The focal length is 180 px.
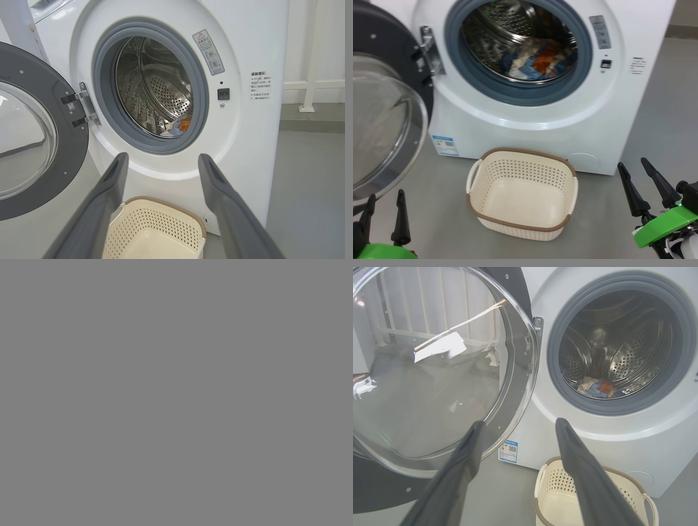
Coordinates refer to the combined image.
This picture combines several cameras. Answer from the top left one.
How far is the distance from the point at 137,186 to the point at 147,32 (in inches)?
17.87

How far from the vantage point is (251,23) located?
0.839 ft

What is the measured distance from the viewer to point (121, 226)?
1.702 feet

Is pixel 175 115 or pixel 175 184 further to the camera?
pixel 175 115

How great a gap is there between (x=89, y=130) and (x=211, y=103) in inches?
15.54

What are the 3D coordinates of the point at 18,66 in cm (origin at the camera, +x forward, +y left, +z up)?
(36.2, 35.2, 14.4)

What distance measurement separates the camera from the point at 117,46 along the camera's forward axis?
0.41 meters

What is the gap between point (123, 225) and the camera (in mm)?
524

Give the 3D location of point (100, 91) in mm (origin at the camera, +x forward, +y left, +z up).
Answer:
(463, 197, 105)

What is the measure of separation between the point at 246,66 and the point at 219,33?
0.07 meters

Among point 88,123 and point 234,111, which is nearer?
point 234,111

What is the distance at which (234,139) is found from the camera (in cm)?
35.4

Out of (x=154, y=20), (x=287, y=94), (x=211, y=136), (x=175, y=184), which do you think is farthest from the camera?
(x=287, y=94)

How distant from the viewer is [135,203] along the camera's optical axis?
1.795 ft

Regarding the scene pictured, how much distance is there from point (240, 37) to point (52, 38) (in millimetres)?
447

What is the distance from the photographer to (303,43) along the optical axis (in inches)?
33.30

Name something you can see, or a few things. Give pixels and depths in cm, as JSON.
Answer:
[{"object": "washing machine", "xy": [251, 144], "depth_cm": 34.1}]

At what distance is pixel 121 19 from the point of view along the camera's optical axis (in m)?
0.34
